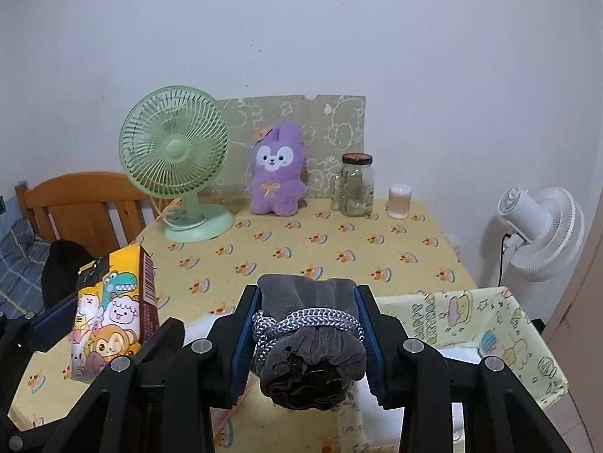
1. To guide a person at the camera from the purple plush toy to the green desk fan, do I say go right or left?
Left
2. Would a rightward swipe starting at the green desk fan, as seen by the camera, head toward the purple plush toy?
Yes
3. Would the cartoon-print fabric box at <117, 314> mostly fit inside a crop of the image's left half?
Yes
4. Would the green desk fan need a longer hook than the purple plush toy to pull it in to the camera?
No
